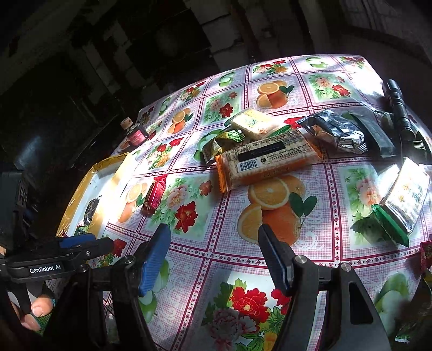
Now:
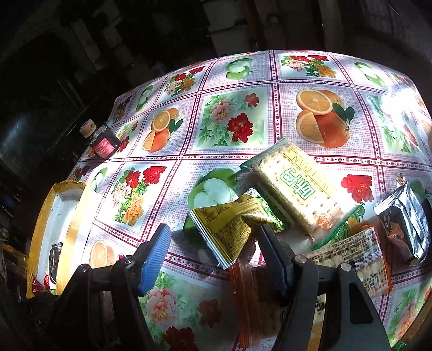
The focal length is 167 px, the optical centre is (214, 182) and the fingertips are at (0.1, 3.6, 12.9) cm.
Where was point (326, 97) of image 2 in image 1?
[276, 84]
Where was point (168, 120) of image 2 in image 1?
[183, 115]
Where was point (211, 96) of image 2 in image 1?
[209, 97]
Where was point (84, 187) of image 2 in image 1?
[125, 157]
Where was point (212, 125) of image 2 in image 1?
[211, 112]
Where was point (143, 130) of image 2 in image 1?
[167, 124]
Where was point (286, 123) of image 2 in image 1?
[251, 103]
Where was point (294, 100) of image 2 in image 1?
[256, 90]
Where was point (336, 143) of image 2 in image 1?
[279, 105]
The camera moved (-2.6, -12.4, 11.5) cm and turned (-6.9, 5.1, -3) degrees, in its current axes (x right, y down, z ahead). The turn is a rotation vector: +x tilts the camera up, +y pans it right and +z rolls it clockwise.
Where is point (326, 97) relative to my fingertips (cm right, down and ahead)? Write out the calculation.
In image 1: (276, 84)
Lens distortion: too large to triangulate
Estimated depth ≈ 15.6 cm
Right of the camera ≈ 14.3 cm
Down from the camera ≈ -10.9 cm
Offset = (right, down, depth) - fingertips = (14.3, -10.9, 15.6) - (0.1, 3.6, 12.9) = (14.2, -14.5, 2.7) cm
Between the fingers? no
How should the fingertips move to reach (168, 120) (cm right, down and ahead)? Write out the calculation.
In image 1: (183, 115)
Lens distortion: too large to triangulate
Estimated depth ≈ 26.4 cm
Right of the camera ≈ -7.9 cm
Down from the camera ≈ -10.7 cm
Offset = (right, down, depth) - fingertips = (-7.9, -10.7, 26.4) - (0.1, 3.6, 12.9) = (-8.0, -14.3, 13.5) cm
Between the fingers? no
